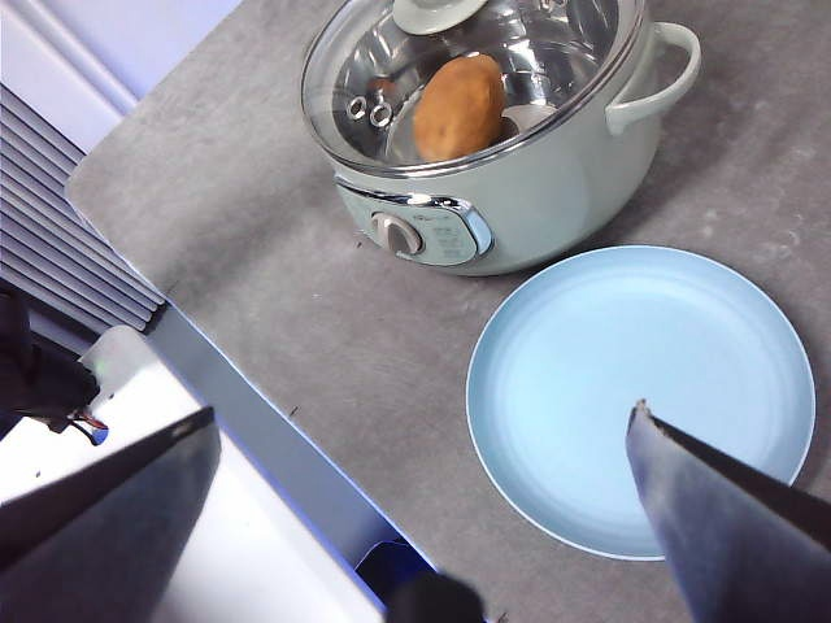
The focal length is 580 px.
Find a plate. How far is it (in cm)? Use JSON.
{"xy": [638, 390], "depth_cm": 37.5}
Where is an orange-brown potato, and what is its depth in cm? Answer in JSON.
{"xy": [457, 107], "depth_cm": 41.5}
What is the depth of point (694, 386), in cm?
36.3
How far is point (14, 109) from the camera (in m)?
1.233
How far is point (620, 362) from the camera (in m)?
0.387
